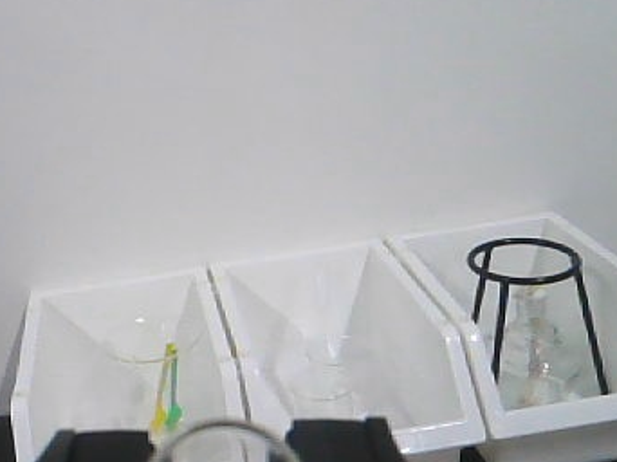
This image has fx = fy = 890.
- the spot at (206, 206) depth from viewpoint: 773 mm
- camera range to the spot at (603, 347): 749 mm
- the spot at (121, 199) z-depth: 753 mm
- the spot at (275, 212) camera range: 791 mm
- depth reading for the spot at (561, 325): 745 mm
